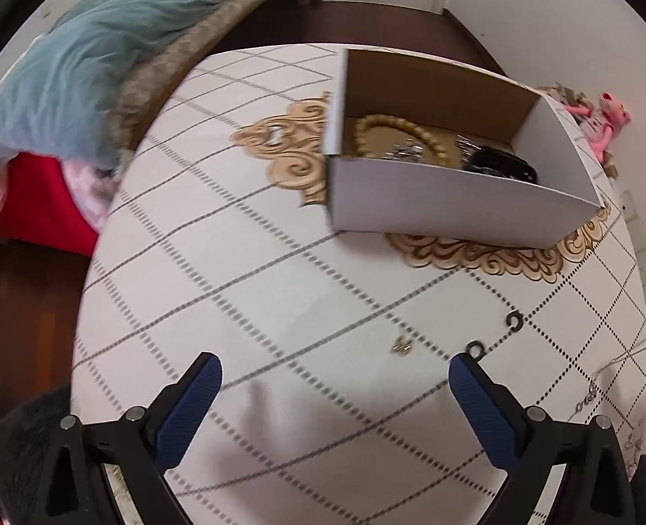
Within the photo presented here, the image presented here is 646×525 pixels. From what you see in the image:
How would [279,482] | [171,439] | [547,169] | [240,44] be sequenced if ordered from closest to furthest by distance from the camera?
[171,439]
[279,482]
[547,169]
[240,44]

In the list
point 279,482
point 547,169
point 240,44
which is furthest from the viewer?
point 240,44

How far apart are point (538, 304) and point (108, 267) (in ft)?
1.085

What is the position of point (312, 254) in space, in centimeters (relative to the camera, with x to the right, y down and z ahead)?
(-0.7, -0.5, 17.5)

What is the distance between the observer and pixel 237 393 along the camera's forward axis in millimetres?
144

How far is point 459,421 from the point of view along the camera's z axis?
13.3cm

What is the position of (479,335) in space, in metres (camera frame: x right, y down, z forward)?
(0.099, 0.046, 0.152)

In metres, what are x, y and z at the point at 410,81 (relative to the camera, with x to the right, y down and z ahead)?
(0.067, -0.143, 0.178)

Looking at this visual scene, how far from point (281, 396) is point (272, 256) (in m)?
0.085

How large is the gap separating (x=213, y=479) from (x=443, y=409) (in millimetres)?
146

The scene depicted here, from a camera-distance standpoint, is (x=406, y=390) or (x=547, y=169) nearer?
(x=406, y=390)

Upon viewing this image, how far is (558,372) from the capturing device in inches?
5.38

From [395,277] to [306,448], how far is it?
0.378ft

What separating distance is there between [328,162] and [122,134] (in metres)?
0.382

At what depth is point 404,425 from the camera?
134 millimetres

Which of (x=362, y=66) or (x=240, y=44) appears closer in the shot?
(x=362, y=66)

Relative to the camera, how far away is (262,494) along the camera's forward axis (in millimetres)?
119

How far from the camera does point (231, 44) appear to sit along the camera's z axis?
3.711 ft

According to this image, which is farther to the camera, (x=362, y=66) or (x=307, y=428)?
(x=362, y=66)

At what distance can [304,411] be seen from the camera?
14.0cm

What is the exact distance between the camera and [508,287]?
6.40 inches

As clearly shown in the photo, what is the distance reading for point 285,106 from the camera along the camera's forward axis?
9.11 inches

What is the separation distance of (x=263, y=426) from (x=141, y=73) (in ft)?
1.665
